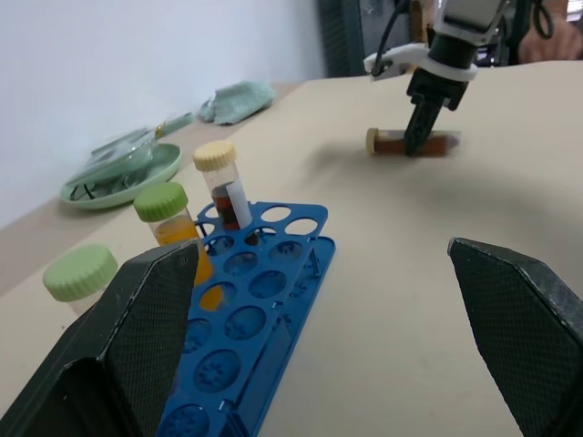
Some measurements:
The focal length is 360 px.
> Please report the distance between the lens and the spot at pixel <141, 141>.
568mm, roughly.
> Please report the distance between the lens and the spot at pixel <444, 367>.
219mm, roughly.
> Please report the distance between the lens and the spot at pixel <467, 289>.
93mm, roughly.
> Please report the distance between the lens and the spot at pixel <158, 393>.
71mm, roughly.
